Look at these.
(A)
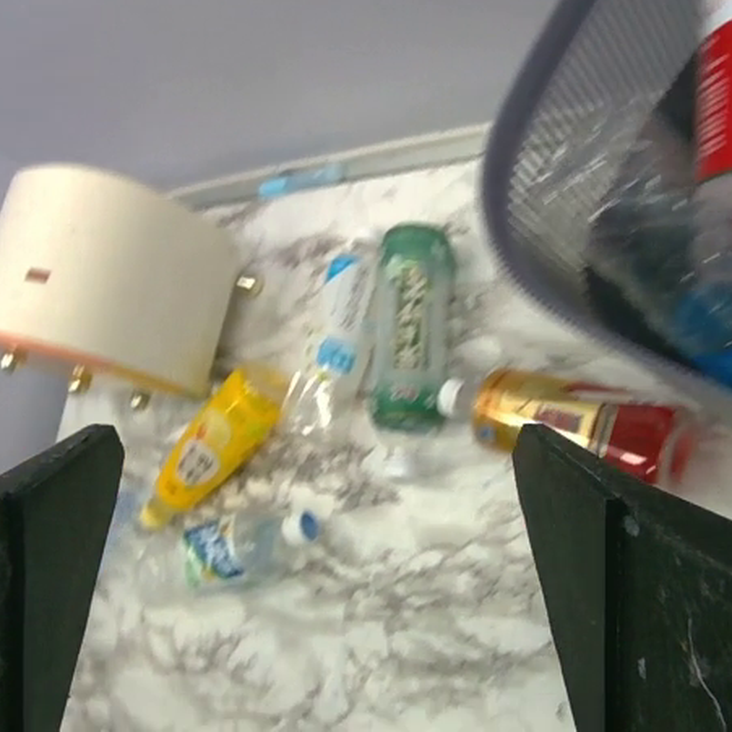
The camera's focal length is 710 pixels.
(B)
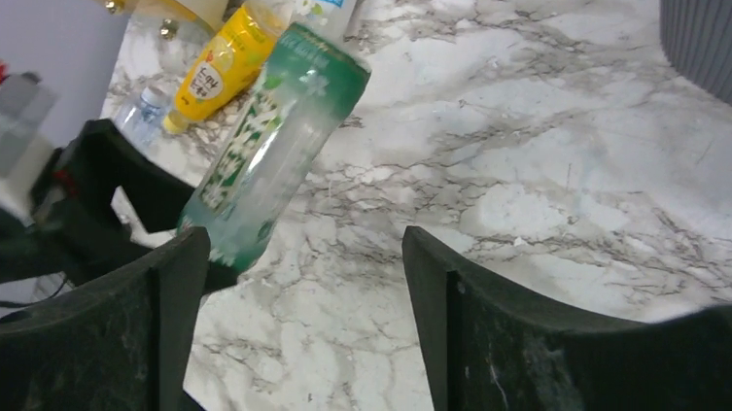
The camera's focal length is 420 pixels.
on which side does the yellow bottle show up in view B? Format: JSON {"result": "left"}
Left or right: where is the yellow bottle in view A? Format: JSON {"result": "left"}
